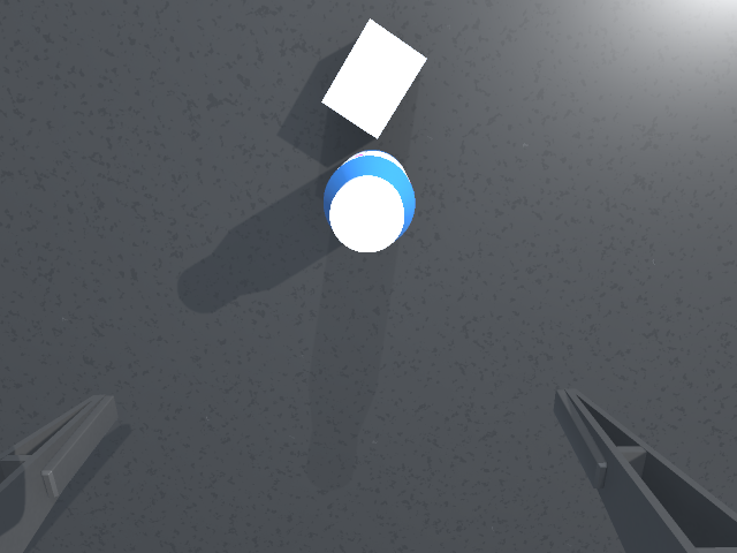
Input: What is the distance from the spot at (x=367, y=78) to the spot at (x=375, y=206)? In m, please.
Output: 0.10 m.
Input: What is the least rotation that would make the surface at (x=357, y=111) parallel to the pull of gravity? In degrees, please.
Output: 90 degrees.
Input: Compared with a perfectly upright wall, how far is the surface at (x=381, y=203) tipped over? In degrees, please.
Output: 90 degrees.
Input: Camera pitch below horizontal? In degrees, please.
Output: 74 degrees.
